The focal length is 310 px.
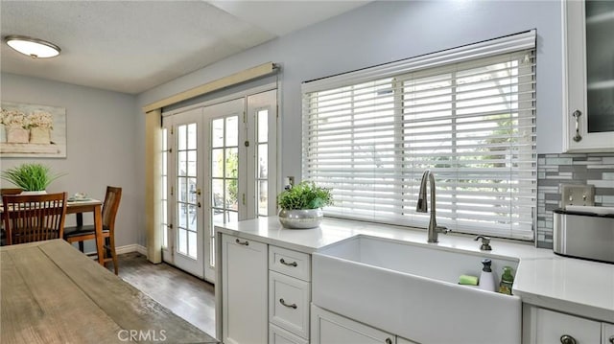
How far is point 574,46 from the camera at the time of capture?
118cm

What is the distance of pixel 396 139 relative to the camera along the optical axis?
1.91 metres

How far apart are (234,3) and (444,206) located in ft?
5.89

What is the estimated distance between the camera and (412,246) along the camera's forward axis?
5.13ft

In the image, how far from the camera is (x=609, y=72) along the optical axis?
1.14 meters

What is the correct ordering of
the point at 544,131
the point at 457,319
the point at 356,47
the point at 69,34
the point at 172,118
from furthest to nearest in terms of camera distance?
the point at 172,118 > the point at 69,34 > the point at 356,47 > the point at 544,131 > the point at 457,319

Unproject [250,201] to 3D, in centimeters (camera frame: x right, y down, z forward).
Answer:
(-51, 27, 281)

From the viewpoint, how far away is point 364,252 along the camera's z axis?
5.71ft

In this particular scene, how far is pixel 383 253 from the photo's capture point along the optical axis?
1.67 meters

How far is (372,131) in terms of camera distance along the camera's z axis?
2018 mm

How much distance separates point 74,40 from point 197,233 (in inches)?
82.7

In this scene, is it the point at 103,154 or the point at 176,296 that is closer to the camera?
the point at 176,296

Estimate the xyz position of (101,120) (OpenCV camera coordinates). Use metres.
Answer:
(-2.79, -0.70, 4.22)

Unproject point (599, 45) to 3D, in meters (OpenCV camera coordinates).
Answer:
(1.08, -0.47, 1.16)

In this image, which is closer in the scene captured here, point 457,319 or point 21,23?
point 457,319

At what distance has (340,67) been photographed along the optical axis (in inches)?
85.2

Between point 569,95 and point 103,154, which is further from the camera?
point 103,154

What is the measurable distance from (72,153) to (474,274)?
4.59 metres

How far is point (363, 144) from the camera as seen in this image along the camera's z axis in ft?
6.76

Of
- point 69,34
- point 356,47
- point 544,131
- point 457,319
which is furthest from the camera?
point 69,34

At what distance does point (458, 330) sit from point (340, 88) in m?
1.60

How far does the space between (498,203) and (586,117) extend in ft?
1.74

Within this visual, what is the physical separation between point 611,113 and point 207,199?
10.3ft
